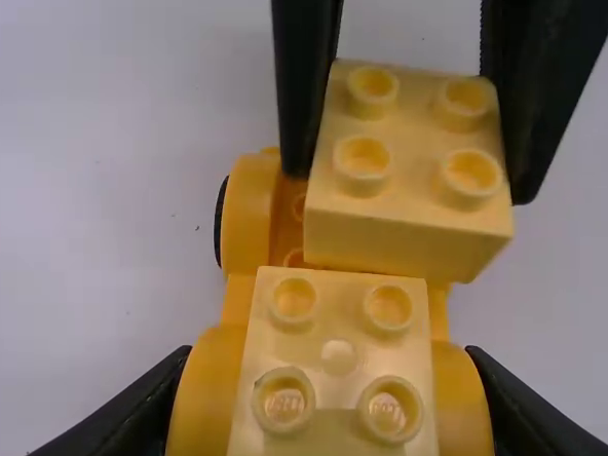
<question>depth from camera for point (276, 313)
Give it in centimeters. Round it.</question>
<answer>7 cm</answer>
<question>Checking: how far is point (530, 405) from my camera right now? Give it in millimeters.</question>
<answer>64 mm</answer>
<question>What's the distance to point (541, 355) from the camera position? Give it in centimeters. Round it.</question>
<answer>10 cm</answer>
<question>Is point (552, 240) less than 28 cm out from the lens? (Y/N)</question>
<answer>Y</answer>
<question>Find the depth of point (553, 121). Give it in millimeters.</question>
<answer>60 mm</answer>
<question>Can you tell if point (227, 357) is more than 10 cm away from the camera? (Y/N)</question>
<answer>N</answer>
